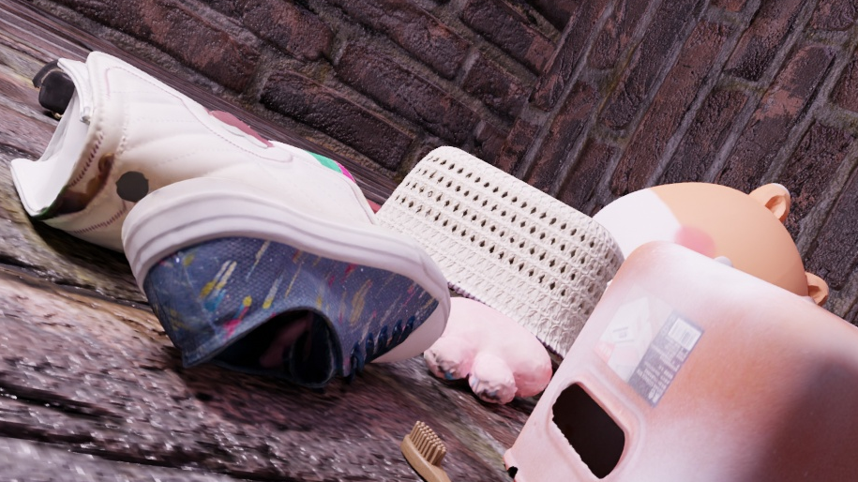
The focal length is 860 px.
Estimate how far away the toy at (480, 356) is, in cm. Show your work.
Edge pixels: (444, 328), (549, 381)
Physical span ≈ 8.6 cm
Apparent span = √((549 - 444)² + (381 - 328)²) = 118 px
Depth = focal length · physical span / apparent span = 860 · 8.6 / 118 = 62.7 cm
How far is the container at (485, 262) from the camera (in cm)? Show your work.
Edge pixels: (403, 179), (599, 300)
Physical span ≈ 21.1 cm
Apparent span = √((599 - 403)² + (300 - 179)²) = 230 px
Depth = focal length · physical span / apparent span = 860 · 21.1 / 230 = 78.9 cm
